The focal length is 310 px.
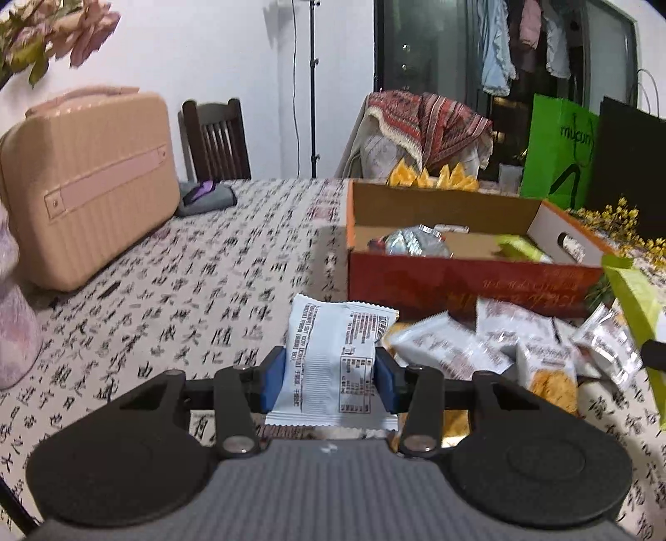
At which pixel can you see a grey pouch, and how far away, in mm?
(205, 199), 553 mm

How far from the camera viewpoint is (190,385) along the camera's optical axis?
9.1cm

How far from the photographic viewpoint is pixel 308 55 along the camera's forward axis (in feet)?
4.66

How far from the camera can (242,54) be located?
1069mm

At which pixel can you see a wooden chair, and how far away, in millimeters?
(214,139), 908 millimeters

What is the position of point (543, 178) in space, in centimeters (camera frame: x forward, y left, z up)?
(54.5, -47.1, 21.7)

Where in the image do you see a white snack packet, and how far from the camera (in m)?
[333, 353], 0.141 m

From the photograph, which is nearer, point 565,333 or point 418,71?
point 565,333

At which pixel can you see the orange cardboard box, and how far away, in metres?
(457, 287), 0.253 metres

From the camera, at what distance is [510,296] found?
0.26m

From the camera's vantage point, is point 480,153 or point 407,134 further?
point 480,153

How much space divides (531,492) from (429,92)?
222.7cm

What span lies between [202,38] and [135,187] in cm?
75.2

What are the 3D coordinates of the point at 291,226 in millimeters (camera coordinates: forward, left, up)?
(470, 60, 78)

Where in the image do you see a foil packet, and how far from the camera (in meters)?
(416, 241), 0.312 meters

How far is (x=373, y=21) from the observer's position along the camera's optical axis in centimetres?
143.9

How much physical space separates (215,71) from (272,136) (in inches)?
30.14

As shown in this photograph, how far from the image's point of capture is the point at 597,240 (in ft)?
0.95

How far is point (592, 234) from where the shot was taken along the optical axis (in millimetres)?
299

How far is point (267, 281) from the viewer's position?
1.106ft

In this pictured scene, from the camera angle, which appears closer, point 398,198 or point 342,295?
point 342,295

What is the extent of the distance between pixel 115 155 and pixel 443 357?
45.4cm

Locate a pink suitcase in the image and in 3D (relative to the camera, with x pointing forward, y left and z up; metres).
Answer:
[83, 187], at (0.285, 0.309, 0.111)
